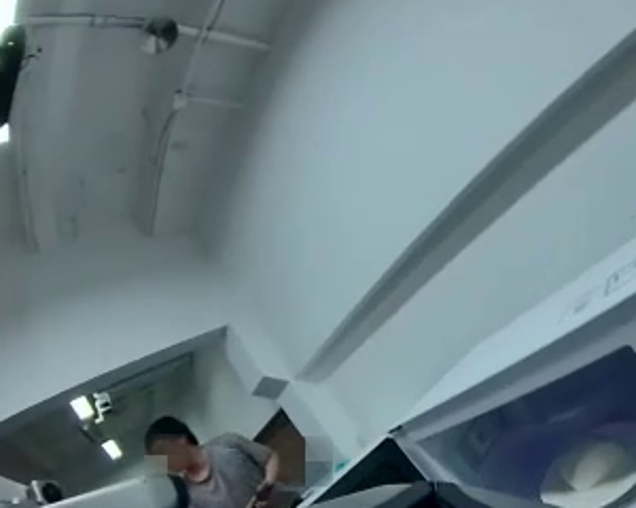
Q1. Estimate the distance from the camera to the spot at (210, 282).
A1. 2.78 m

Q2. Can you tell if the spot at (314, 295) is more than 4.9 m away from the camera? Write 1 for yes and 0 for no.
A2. 0

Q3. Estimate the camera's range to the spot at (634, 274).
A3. 0.15 m

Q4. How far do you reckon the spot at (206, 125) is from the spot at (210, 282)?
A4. 1.18 m

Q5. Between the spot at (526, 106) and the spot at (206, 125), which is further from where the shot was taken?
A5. the spot at (206, 125)

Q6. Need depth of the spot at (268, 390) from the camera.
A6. 2.48 m

